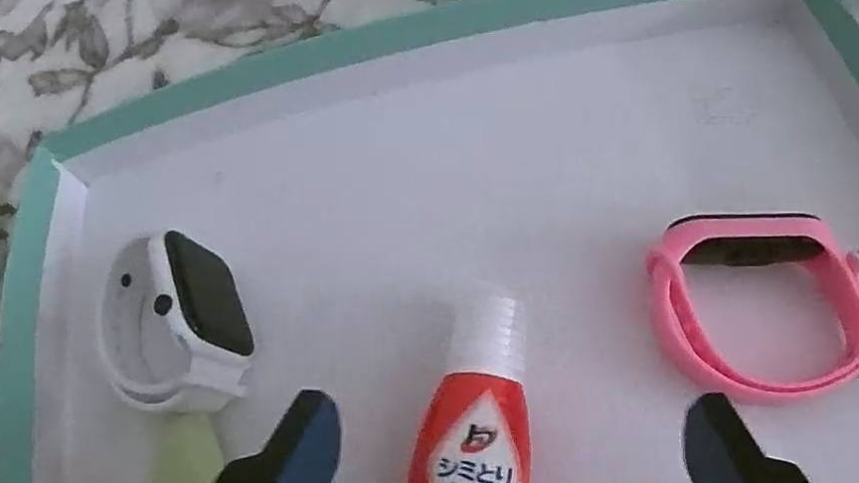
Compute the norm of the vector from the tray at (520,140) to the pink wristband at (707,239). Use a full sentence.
The pink wristband at (707,239) lies at a distance from the tray at (520,140) of about 6.9 centimeters.
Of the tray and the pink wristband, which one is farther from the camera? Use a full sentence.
As for the pink wristband and the tray, the farther away is the tray.
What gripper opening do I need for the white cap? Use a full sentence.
For the white cap, the width is 1.7 centimeters.
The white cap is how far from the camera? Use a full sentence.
The depth of the white cap is 14.4 centimeters.
